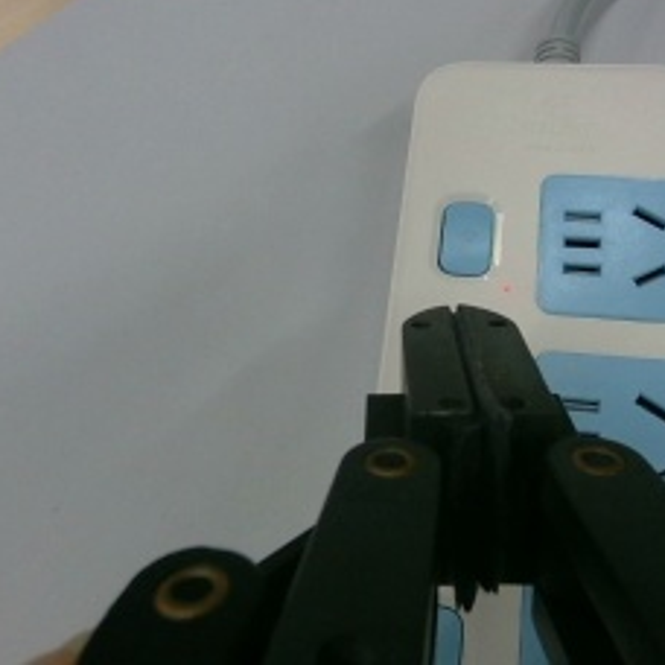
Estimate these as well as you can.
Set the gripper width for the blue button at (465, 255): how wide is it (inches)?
0.4 in
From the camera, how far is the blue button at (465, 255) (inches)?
5.6 in
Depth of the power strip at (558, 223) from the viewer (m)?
0.141 m
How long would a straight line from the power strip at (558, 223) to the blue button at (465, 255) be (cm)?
2.2 cm
